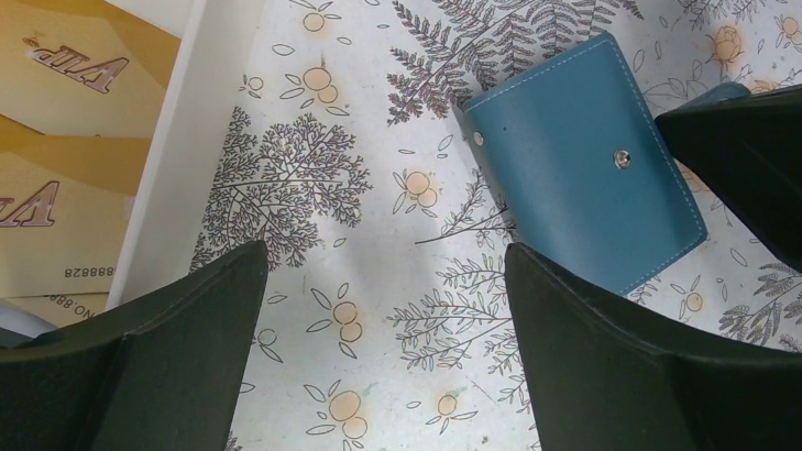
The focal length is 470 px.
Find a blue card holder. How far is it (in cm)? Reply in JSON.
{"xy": [571, 153], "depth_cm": 19.4}
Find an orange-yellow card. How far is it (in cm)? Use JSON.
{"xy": [53, 57], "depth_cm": 16.6}
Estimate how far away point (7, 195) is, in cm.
14.6
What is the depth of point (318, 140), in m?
0.193
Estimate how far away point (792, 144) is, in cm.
16.5
